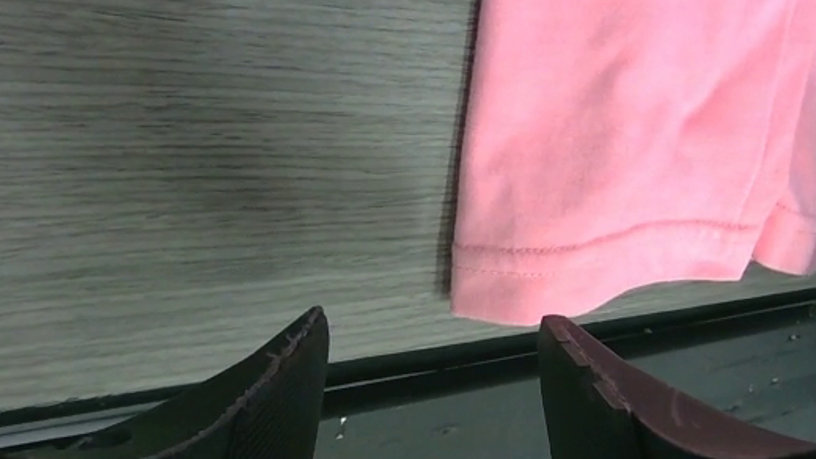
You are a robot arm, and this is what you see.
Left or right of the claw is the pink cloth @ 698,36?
Right.
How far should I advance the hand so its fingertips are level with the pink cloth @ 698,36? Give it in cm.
8.3 cm.
